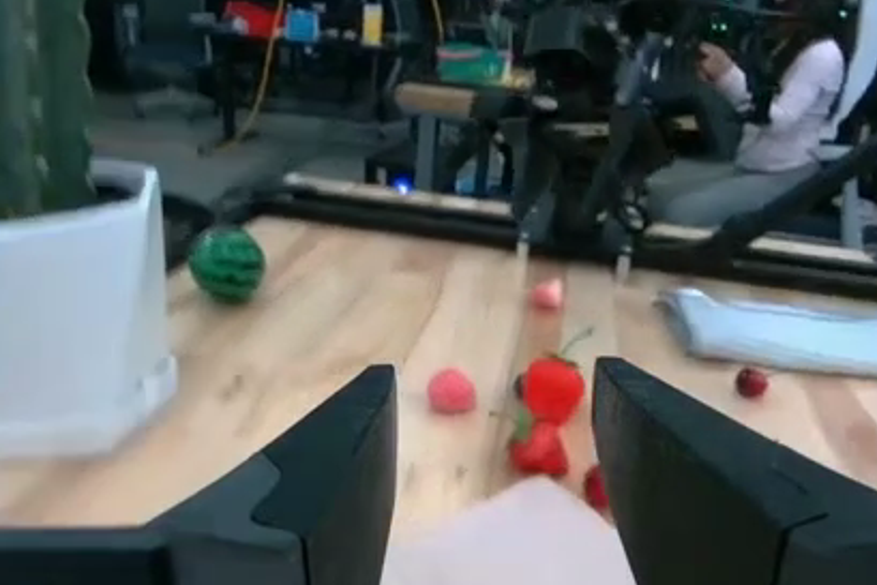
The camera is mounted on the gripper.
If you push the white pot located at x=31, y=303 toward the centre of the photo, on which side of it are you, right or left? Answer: left
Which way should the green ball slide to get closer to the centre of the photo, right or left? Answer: right
